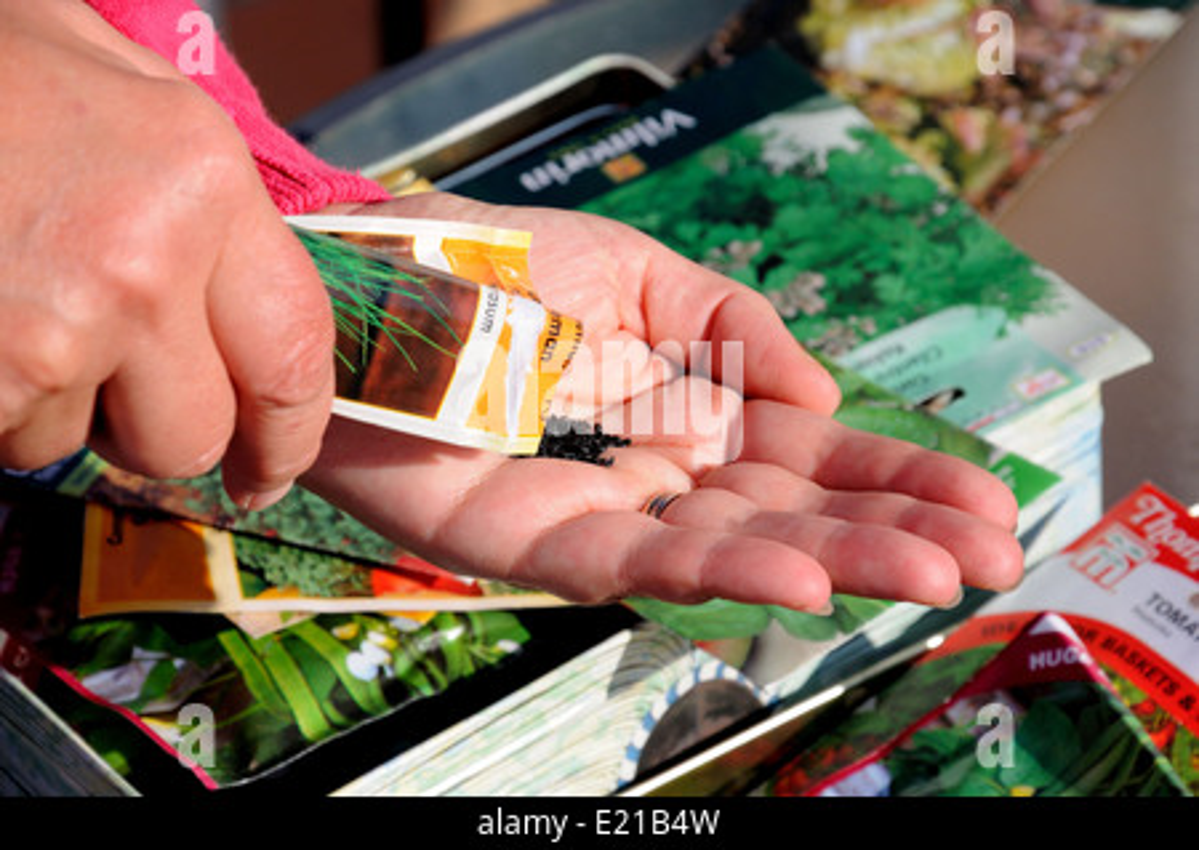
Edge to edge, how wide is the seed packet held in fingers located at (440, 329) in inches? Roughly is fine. Something like 3 in.
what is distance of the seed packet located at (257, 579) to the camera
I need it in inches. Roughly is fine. The depth is 20 in.
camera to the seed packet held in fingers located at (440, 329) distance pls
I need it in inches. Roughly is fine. Estimated at 18 in.
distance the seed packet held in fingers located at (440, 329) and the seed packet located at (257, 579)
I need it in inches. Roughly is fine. roughly 4 in
